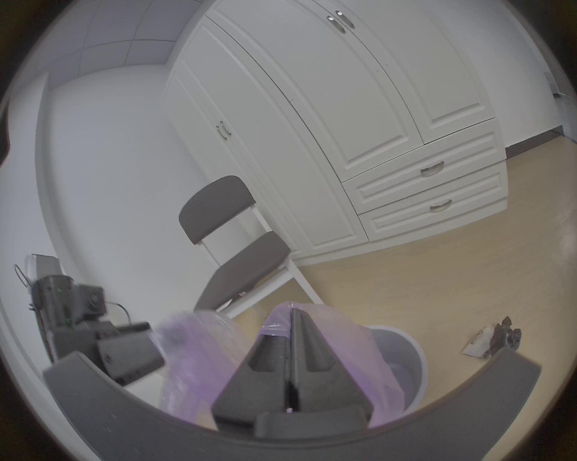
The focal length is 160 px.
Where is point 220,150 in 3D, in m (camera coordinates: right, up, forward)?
(-0.424, 0.505, 0.863)

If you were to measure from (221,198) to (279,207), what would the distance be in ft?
1.145

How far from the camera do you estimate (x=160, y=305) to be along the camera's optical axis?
0.754 meters

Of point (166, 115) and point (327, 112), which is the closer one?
point (327, 112)

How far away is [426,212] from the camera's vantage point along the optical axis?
0.576m

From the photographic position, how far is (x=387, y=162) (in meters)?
0.547

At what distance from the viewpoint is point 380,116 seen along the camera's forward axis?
18.25 inches

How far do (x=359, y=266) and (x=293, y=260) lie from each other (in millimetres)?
503

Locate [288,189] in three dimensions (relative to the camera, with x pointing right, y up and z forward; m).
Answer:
(0.001, 0.227, 0.832)

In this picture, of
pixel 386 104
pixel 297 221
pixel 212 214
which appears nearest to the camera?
pixel 386 104

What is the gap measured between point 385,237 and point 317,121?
661mm

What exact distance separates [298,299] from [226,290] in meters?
0.559

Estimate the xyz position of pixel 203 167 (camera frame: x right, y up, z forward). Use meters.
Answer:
(-0.620, 0.462, 1.010)

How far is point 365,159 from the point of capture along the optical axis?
58.3 centimetres

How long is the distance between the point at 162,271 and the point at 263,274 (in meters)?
0.876

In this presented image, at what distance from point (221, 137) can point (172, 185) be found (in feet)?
1.887

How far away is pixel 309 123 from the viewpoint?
23.50 inches

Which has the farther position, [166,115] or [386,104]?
[166,115]

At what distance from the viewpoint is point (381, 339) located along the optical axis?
0.930 feet

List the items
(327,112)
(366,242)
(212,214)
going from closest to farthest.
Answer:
(327,112) < (212,214) < (366,242)

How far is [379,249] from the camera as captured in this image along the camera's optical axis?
2.655ft

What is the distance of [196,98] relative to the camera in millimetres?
702

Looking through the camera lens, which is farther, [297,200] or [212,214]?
[297,200]
